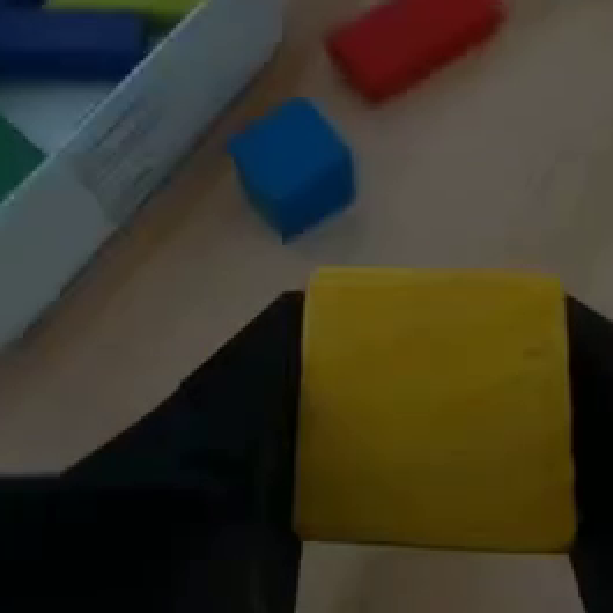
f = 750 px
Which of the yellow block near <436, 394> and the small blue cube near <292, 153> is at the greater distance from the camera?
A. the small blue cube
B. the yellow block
A. the small blue cube
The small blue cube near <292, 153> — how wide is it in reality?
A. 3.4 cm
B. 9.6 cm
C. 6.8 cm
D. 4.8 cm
A. 3.4 cm
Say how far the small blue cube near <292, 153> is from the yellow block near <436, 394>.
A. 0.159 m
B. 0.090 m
A. 0.159 m
